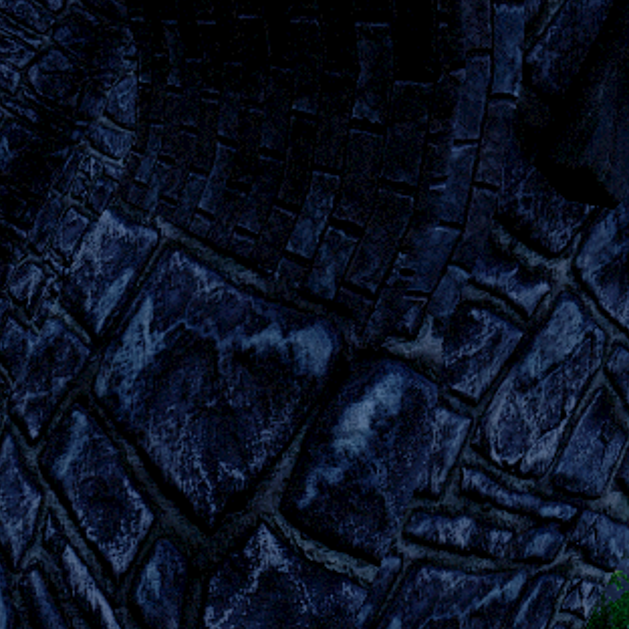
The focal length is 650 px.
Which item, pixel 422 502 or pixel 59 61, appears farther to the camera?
pixel 59 61

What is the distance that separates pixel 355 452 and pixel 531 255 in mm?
1083

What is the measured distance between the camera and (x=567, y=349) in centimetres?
295

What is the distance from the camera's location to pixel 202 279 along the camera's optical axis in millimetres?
2690

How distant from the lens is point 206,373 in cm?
248

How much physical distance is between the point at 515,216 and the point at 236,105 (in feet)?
3.95

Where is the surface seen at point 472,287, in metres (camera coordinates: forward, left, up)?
(2.34, -0.55, 0.10)

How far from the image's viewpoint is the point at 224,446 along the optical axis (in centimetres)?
229

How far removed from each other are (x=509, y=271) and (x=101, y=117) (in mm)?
6911

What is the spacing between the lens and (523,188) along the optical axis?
7.66 ft

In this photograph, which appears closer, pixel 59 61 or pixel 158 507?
pixel 158 507

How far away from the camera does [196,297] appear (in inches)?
105

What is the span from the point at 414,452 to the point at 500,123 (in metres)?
1.05

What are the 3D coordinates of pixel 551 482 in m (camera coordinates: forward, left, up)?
(3.31, -1.15, -0.81)

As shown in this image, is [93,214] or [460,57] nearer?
[460,57]

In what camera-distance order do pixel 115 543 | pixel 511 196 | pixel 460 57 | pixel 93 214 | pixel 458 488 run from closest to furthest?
1. pixel 460 57
2. pixel 511 196
3. pixel 115 543
4. pixel 458 488
5. pixel 93 214

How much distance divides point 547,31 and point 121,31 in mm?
7748

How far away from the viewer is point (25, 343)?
7337 mm

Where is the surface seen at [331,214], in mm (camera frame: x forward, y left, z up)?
(2257, -54, 355)

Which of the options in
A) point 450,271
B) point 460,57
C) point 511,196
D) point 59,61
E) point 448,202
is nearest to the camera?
point 460,57

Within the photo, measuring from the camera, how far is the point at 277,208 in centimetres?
247

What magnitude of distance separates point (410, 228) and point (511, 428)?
1.26 metres

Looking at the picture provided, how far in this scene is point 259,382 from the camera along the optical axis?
2.28 m
